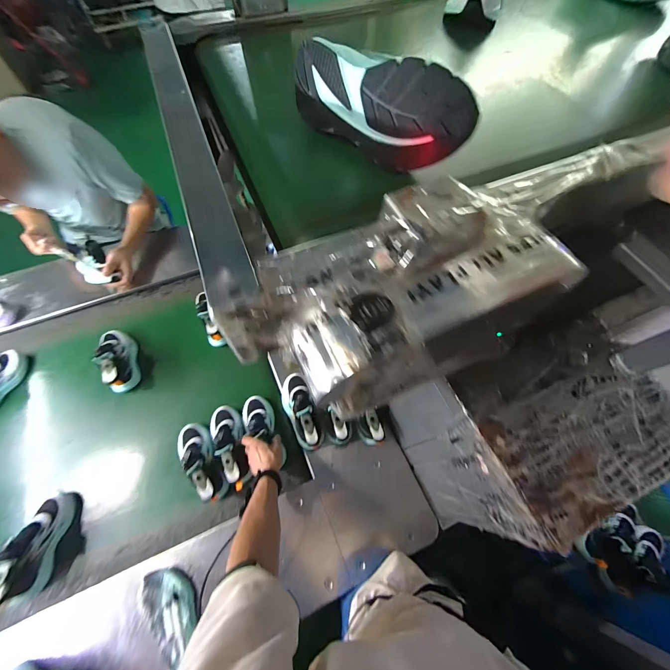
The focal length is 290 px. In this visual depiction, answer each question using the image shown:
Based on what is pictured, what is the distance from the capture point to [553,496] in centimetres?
37.0

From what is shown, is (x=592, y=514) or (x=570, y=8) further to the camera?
(x=570, y=8)

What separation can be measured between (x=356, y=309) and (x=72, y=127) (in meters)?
1.101

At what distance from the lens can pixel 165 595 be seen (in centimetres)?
61.0

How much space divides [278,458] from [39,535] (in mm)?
551

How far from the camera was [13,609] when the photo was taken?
2.030 ft

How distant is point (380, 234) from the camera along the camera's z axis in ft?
0.797

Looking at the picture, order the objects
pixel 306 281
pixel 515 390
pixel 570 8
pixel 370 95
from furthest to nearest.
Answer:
pixel 570 8 > pixel 515 390 > pixel 370 95 > pixel 306 281

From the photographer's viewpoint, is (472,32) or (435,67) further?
(472,32)

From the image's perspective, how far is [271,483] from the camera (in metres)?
0.561

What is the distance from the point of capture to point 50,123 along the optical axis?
752mm

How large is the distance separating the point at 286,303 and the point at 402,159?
0.194m

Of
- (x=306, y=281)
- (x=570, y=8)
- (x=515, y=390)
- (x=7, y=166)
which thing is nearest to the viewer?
(x=306, y=281)

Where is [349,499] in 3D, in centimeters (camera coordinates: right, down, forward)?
(3.7, 41.7, 73.2)

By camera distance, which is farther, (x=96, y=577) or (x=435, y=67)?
(x=96, y=577)

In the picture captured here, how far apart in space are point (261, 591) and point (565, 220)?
56.4cm

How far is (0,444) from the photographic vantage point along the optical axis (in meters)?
0.840

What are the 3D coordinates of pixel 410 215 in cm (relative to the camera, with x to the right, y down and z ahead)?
(5.9, -9.3, 22.6)

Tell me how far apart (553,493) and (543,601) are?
3.705ft

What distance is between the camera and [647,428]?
16.32 inches

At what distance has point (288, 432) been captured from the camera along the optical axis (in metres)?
0.816

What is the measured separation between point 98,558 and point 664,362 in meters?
1.174

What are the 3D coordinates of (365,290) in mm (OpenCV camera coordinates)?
(24, -35, 230)
